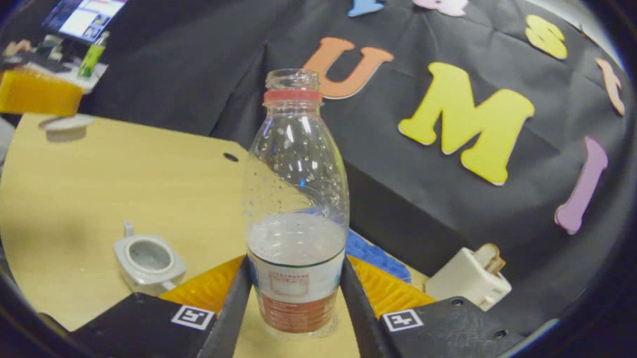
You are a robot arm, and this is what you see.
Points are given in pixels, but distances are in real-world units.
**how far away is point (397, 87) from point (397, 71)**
About 8.1cm

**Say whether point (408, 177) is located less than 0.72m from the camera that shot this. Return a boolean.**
True

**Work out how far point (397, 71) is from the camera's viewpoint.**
About 64.8cm

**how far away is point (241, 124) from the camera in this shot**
About 98.2cm

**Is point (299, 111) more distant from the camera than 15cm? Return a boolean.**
False

